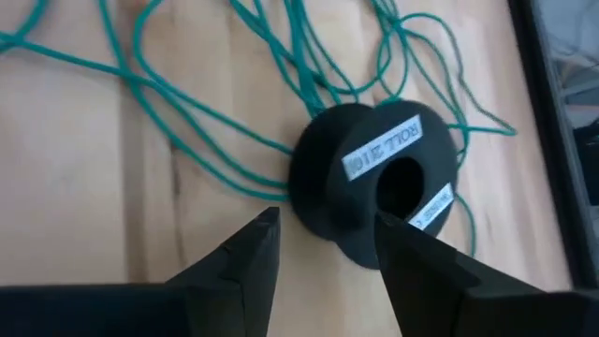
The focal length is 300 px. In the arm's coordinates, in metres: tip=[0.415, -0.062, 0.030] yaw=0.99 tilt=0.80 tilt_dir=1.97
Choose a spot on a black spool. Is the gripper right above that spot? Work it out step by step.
Black spool: pixel (375, 160)
Where the gripper would land: (330, 221)
Gap right in the picture ≈ 0.012 m
Gap up in the picture ≈ 0.021 m
Picture right, in the arm's axes = (cos(yaw), sin(yaw)) = (cos(0.99), sin(0.99)) = (0.549, 0.836)
Picture up, in the arm's axes = (-sin(yaw), cos(yaw)) = (-0.836, 0.549)
Move = gap right · picture right + gap up · picture up = 0.012 · (0.549, 0.836) + 0.021 · (-0.836, 0.549) = (-0.011, 0.022) m
New position = tip + move = (0.415, -0.062) + (-0.011, 0.022) = (0.404, -0.040) m
Distance to move = √((-0.011)² + 0.022²) = 0.025 m
Lined up (within 0.02 m)? 0.025 ≥ 0.02, so no
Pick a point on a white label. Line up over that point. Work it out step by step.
White label: pixel (396, 139)
Where the gripper would land: (330, 221)
Gap right in the picture ≈ 0.020 m
Gap up in the picture ≈ 0.030 m
Picture right, in the arm's axes = (cos(yaw), sin(yaw)) = (cos(0.99), sin(0.99)) = (0.549, 0.836)
Picture up, in the arm's axes = (-sin(yaw), cos(yaw)) = (-0.836, 0.549)
Move = gap right · picture right + gap up · picture up = 0.020 · (0.549, 0.836) + 0.030 · (-0.836, 0.549) = (-0.014, 0.033) m
New position = tip + move = (0.415, -0.062) + (-0.014, 0.033) = (0.401, -0.029) m
Distance to move = √((-0.014)² + 0.033²) = 0.036 m
Lined up before the move (within 0.02 m)? 0.036 ≥ 0.02, so no
